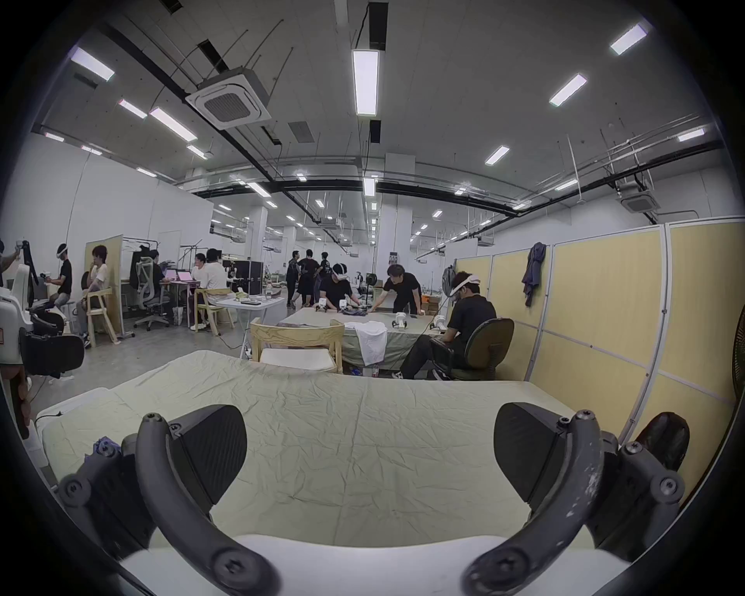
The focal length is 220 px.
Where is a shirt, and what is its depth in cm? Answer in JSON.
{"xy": [337, 290], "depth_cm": 319.8}
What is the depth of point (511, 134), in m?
4.046
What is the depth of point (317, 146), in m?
5.897
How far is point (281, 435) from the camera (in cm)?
55.6
